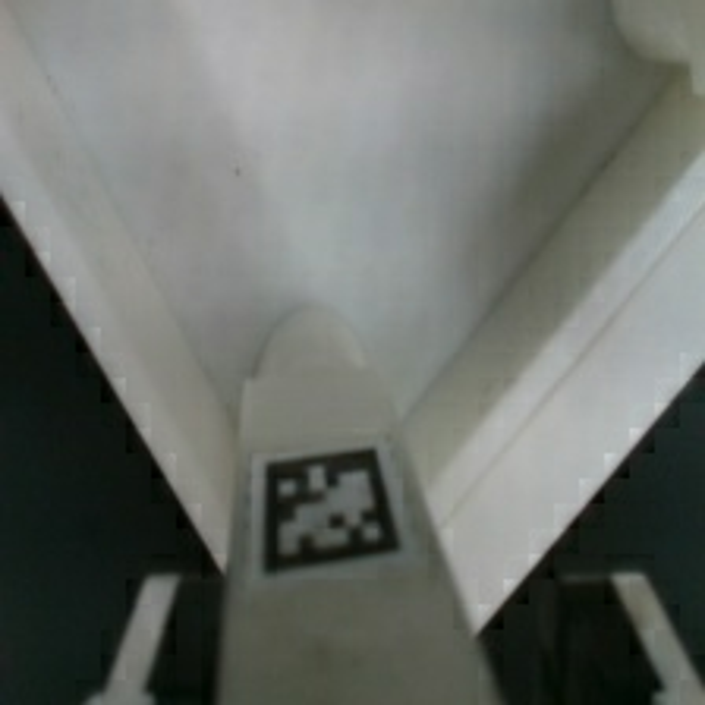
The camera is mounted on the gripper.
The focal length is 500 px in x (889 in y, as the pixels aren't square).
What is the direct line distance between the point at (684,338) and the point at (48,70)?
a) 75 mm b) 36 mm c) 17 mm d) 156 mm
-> d) 156 mm
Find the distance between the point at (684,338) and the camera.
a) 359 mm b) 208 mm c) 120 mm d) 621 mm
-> c) 120 mm
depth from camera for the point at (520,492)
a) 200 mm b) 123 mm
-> b) 123 mm
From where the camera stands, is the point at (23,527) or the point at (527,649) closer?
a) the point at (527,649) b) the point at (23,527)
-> b) the point at (23,527)
